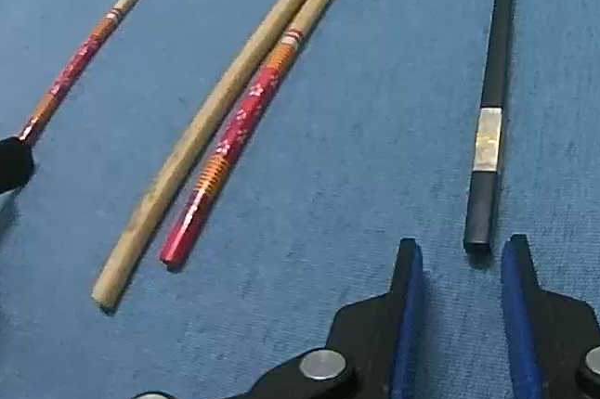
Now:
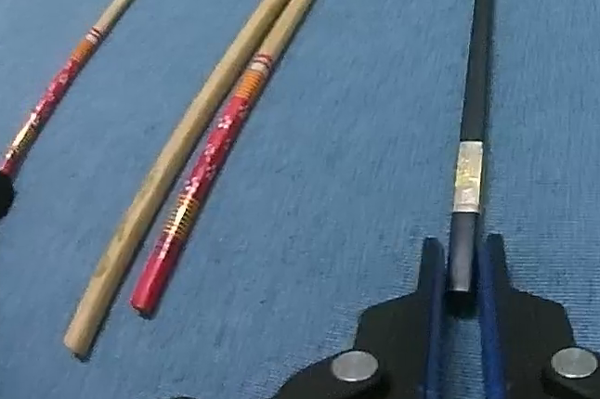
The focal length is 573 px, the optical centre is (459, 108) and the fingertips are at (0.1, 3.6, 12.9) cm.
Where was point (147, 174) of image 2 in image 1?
[178, 140]
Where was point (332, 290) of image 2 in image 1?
[356, 242]
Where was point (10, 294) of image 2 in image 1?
[36, 255]
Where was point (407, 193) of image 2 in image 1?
[428, 156]
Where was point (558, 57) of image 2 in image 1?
[569, 37]
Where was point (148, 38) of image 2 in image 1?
[172, 19]
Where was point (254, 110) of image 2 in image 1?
[285, 81]
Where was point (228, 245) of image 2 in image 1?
[257, 202]
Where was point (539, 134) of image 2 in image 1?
[550, 104]
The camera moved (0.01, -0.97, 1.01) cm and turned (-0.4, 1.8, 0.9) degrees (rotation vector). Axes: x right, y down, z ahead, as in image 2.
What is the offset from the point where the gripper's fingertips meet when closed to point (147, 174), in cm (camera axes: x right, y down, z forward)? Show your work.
Same point in image 1: (178, 140)
Lens distortion: too large to triangulate
Depth ≈ 15.9 cm
Right of the camera ≈ -9.8 cm
Down from the camera ≈ 2.1 cm
From the fingertips = (right, down, depth) - fingertips = (-9.8, 2.1, 15.9) - (0.1, 3.6, 12.9) = (-9.9, -1.5, 3.0) cm
Between the fingers? no
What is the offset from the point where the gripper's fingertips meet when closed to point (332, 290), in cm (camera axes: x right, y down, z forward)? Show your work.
Same point in image 1: (356, 242)
Lens distortion: too large to triangulate
Depth ≈ 12.7 cm
Right of the camera ≈ -3.0 cm
Down from the camera ≈ 4.3 cm
From the fingertips = (right, down, depth) - fingertips = (-3.0, 4.3, 12.7) - (0.1, 3.6, 12.9) = (-3.1, 0.7, -0.2) cm
Between the fingers? maybe
